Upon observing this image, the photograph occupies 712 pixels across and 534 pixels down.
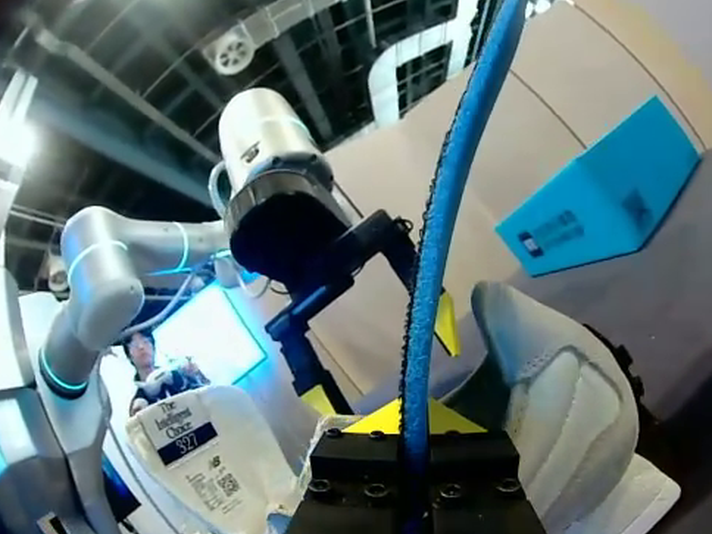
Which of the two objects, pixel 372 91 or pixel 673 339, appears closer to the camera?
pixel 673 339

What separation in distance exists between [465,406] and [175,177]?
5.625 m

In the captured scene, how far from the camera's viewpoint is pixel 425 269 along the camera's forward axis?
0.261 feet

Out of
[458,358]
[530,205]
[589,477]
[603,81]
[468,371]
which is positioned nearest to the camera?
[589,477]

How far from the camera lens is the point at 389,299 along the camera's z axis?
5.420 ft

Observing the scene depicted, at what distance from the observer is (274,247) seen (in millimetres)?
202

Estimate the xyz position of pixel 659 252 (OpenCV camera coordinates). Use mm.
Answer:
(318, -24, 211)

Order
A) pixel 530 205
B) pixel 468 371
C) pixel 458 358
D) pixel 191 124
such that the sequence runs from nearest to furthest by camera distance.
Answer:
pixel 468 371 < pixel 530 205 < pixel 458 358 < pixel 191 124

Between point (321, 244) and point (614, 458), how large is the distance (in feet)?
0.690

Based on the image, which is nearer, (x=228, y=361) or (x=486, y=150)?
(x=486, y=150)

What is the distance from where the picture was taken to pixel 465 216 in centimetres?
172.2

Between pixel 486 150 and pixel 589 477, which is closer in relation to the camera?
pixel 589 477

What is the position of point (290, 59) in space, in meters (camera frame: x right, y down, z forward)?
(-1.182, -3.215, 4.002)

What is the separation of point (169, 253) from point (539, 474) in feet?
2.027

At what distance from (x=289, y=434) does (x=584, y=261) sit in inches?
77.68

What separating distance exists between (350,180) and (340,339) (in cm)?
92.9

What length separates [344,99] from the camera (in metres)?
5.309

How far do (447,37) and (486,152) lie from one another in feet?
14.564

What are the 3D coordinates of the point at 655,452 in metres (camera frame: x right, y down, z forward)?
(0.135, 0.087, 0.072)

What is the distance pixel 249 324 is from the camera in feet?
6.525

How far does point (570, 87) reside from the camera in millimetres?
1369

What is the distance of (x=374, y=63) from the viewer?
464.6 centimetres

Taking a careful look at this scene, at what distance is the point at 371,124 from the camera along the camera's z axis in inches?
238.62
